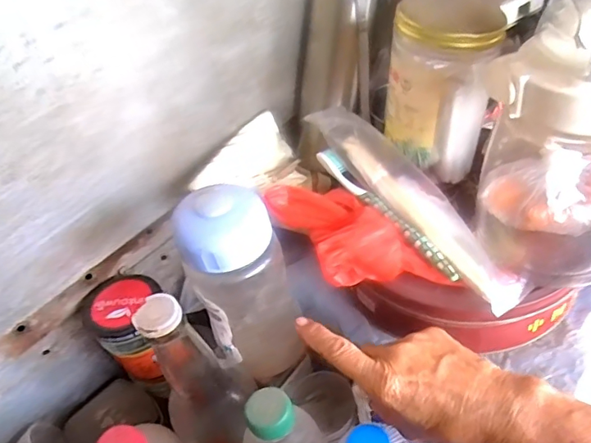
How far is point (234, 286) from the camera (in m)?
0.369
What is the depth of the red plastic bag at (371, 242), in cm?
40.3
